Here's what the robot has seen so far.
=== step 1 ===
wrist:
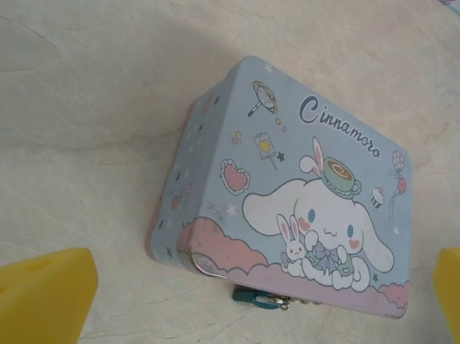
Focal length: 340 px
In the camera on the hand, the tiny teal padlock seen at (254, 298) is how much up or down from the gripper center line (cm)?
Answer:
12.0 down
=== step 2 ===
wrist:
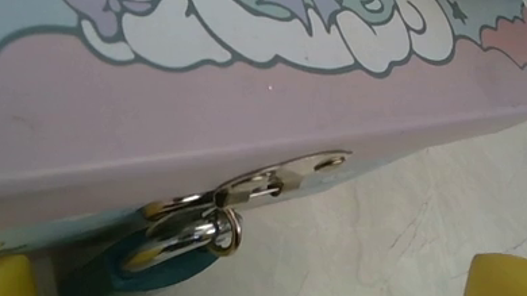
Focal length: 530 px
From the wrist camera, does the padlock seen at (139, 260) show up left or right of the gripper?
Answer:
left
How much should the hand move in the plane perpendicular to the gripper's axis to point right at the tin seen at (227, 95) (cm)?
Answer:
0.3 left and 4.5 up
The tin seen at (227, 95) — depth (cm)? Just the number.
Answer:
5.9
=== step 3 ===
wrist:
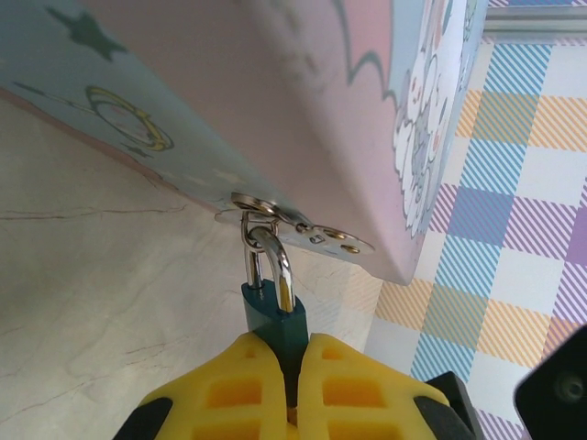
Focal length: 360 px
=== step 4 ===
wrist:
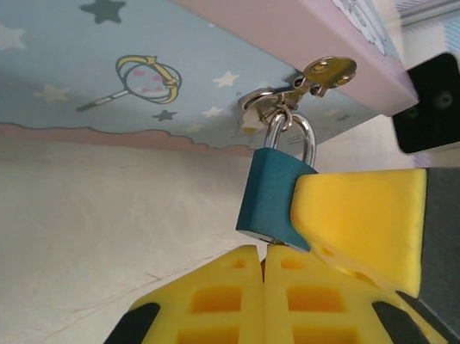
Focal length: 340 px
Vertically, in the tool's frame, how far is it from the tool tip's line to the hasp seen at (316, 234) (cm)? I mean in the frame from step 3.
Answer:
2.7 up
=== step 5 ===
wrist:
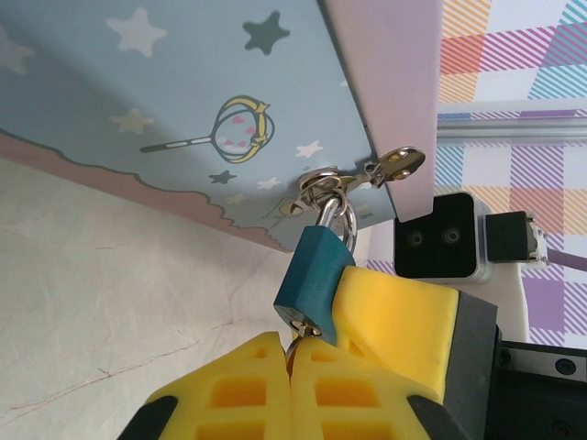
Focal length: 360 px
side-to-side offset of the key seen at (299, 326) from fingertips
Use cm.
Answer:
0.2 right
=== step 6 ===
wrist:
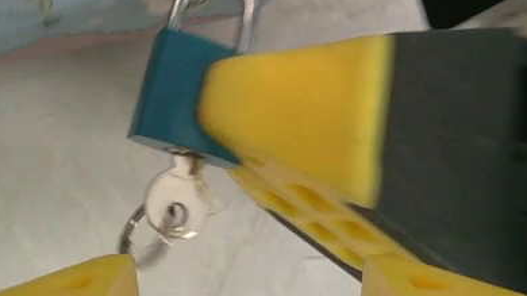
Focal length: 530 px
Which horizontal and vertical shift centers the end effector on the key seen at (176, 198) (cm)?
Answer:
1.5 left and 0.4 up
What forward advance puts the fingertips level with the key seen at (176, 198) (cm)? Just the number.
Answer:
1.9
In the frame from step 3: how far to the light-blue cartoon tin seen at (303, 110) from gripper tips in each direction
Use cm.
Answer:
0.1 right, 6.5 up and 2.1 back
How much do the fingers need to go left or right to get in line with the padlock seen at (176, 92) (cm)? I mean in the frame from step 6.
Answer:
1.5 left
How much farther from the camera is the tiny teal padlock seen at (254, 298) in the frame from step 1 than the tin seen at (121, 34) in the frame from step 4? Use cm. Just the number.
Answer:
15.6
